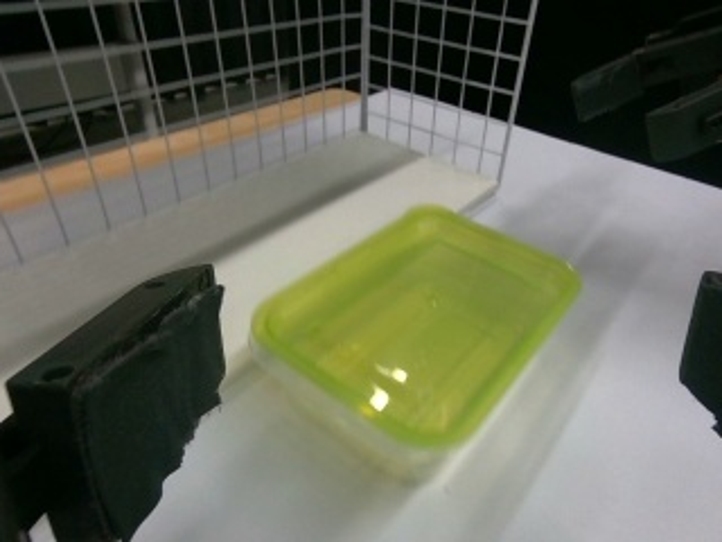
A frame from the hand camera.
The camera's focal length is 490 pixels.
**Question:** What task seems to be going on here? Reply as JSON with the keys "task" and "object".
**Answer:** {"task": "apparently reaching to grasp or handle a container", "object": "clear plastic container with a yellow-green lid"}

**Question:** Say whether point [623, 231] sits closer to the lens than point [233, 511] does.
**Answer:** no

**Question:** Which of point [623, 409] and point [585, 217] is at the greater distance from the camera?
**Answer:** point [585, 217]

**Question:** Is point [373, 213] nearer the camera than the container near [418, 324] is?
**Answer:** no

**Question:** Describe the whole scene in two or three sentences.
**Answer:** A clear plastic container with a translucent yellow-green lid sits on a white surface, between dark gripper fingers at the left and right edges. Behind it are a pale board and a wire grid, with a light wooden strip visible through the grid. The background beyond is mostly dark.

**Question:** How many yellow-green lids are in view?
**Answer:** Just one.

